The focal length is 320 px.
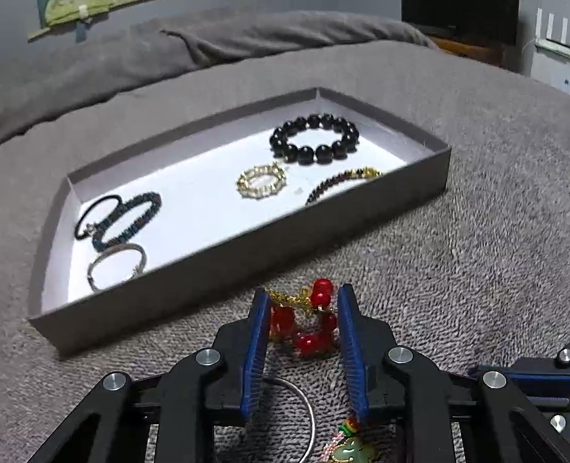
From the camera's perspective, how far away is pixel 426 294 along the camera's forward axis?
0.147 meters

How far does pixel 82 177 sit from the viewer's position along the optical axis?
263 millimetres

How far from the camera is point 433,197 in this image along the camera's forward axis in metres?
0.208

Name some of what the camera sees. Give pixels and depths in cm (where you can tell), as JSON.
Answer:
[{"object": "red bead bracelet", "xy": [306, 327]}, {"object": "thin silver bangle", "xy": [295, 434]}, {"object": "grey blanket", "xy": [536, 240], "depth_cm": 16.2}, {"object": "black bead bracelet", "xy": [316, 138]}, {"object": "tray", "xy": [255, 250], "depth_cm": 16.1}]

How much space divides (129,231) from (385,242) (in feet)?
0.603

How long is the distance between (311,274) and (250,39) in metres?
0.715

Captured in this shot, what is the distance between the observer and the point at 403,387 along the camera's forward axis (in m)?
0.069

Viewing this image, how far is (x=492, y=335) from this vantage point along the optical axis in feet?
0.402

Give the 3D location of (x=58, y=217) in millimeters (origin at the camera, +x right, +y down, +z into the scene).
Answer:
(-190, -10, 215)

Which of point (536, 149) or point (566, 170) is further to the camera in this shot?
point (536, 149)

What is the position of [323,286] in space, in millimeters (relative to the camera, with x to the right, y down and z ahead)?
(16, 23, 132)

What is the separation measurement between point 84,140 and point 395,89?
491 millimetres

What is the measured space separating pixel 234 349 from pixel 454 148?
27.0cm

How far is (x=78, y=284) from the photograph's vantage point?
187 millimetres

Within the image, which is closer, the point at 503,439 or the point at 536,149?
the point at 503,439

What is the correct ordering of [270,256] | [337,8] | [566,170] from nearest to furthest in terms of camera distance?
[270,256] < [566,170] < [337,8]

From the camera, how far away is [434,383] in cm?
6.5

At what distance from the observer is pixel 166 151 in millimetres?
292
